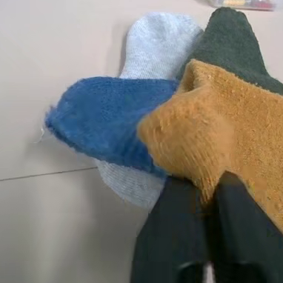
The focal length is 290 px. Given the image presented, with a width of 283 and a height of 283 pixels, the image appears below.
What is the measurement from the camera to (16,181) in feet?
0.46

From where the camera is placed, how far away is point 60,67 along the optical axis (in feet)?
0.70

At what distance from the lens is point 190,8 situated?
32.3 centimetres

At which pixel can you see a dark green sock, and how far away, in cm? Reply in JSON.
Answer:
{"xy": [231, 38], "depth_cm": 21.4}

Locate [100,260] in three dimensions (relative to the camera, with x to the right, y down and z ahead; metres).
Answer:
(-0.016, 0.048, 0.117)

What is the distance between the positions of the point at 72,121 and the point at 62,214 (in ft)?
0.15

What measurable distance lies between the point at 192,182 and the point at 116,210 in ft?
0.21

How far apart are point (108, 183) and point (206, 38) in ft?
0.46

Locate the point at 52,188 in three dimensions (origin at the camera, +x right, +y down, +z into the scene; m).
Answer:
(-0.041, 0.022, 0.139)

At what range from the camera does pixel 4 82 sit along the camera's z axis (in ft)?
0.63

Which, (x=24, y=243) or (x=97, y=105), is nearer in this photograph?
(x=24, y=243)

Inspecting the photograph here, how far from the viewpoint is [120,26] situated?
26.6 cm

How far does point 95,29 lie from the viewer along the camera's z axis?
10.15 inches

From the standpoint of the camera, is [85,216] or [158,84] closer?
[85,216]

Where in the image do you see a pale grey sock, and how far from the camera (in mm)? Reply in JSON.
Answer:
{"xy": [158, 47], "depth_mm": 230}

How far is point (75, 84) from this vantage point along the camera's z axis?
0.517 ft

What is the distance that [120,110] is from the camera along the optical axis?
5.75 inches

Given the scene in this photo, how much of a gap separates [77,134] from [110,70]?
0.09 metres

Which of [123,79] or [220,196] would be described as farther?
[123,79]
